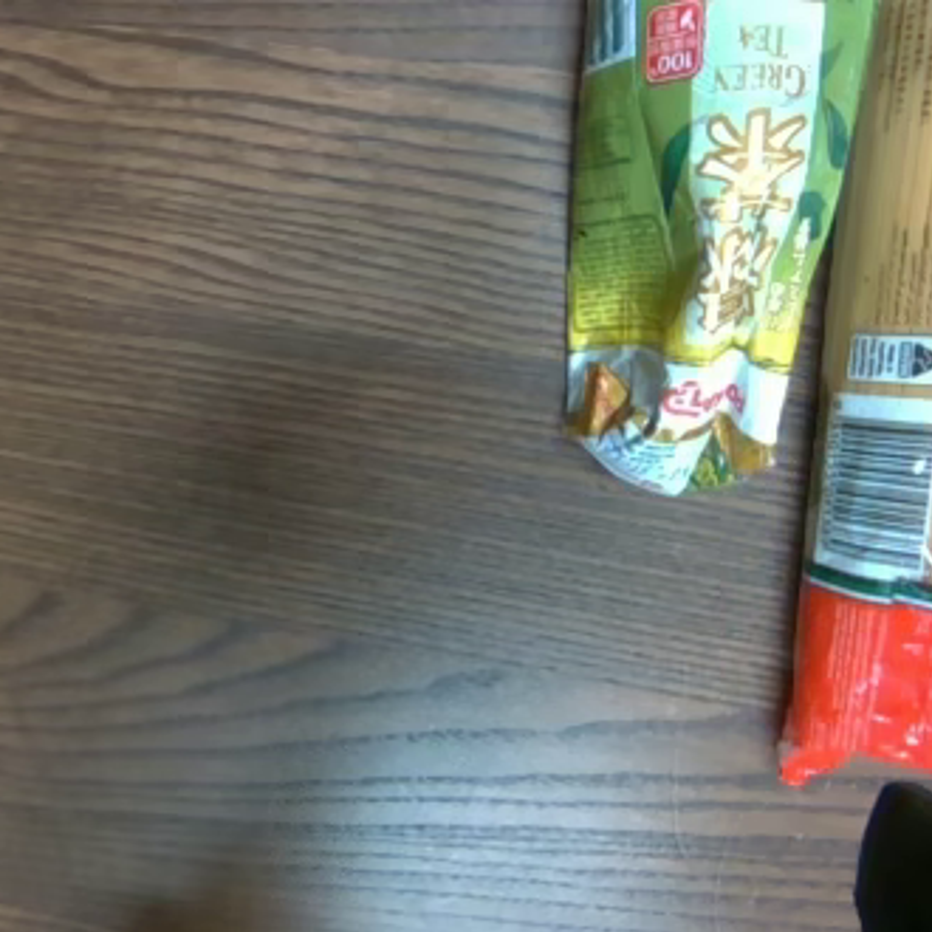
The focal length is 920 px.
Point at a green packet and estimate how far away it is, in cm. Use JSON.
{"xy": [718, 94], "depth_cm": 18.7}
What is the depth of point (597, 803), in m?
0.283
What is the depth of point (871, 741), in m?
0.234
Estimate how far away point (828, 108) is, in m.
0.188
